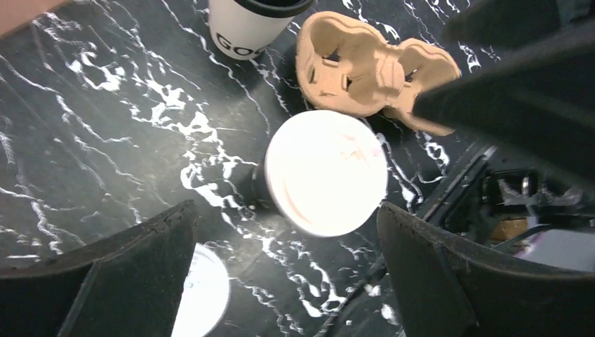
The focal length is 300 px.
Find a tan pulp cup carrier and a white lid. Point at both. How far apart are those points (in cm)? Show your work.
Tan pulp cup carrier: pixel (356, 86), depth ≈ 34.3 cm
White lid: pixel (325, 161), depth ≈ 20.6 cm
Gap in the image plane ≈ 10.3 cm
Depth gap = 34.3 - 20.6 = 13.7 cm
Distance = √(gap in the image plane² + depth gap²) = √(10.3² + 13.7²) = 17.1 cm
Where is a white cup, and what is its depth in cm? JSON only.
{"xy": [246, 21], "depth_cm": 23.4}
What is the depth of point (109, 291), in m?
0.077
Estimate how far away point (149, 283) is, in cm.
9.9
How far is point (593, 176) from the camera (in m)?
0.105
